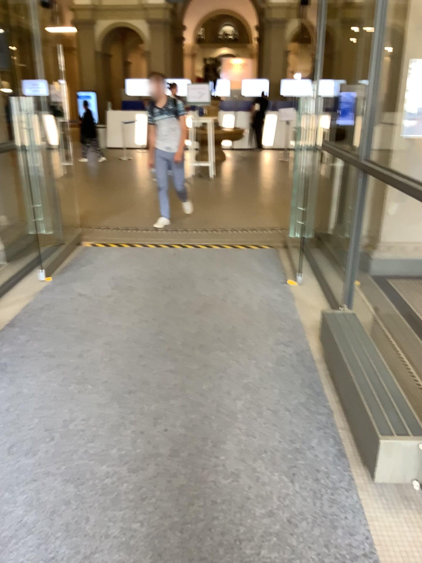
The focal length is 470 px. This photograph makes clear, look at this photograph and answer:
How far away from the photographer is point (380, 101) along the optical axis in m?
3.99

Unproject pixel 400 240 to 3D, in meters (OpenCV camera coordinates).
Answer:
(1.73, -0.37, 4.31)

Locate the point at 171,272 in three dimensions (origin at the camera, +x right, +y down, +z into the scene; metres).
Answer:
(-0.38, -0.07, 4.39)

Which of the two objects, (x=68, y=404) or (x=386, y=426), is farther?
(x=68, y=404)

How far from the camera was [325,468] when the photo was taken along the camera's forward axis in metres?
2.05

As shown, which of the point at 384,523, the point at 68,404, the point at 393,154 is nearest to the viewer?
the point at 384,523

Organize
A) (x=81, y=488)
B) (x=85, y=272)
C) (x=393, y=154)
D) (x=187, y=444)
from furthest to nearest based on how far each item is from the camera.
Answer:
(x=85, y=272), (x=393, y=154), (x=187, y=444), (x=81, y=488)

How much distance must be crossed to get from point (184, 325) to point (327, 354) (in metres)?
1.18

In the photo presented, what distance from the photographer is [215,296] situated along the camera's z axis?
3.86 meters

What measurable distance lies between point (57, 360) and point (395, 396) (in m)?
1.96

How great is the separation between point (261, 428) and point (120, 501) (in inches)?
29.7

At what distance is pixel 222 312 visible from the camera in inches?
141

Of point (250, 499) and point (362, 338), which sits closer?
point (250, 499)

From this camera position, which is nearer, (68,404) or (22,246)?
(68,404)

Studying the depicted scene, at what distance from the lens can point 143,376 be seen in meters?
2.75

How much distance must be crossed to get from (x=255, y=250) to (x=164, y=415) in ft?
9.33

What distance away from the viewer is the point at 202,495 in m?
1.92

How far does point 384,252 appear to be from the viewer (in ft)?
14.4

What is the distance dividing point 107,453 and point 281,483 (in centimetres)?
79

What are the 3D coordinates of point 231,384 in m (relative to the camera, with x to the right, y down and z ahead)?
(0.11, 0.60, 2.67)

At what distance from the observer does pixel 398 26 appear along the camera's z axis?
3.76 m

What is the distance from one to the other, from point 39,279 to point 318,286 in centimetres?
247

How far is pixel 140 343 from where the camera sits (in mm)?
3125
